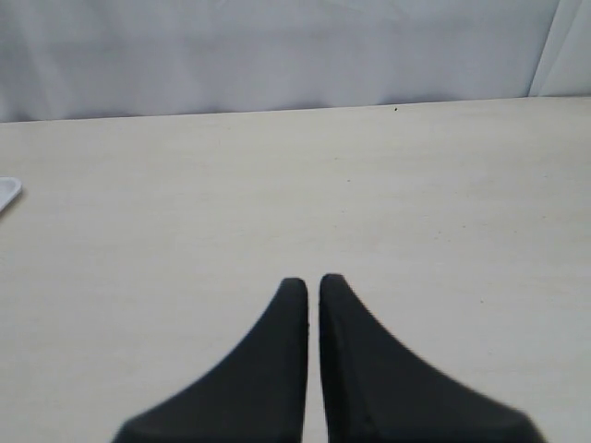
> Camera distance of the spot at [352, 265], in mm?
405
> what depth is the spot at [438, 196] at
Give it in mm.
490
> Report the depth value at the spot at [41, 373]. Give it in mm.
331
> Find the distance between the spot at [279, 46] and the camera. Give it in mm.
664
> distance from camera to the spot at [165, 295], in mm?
388
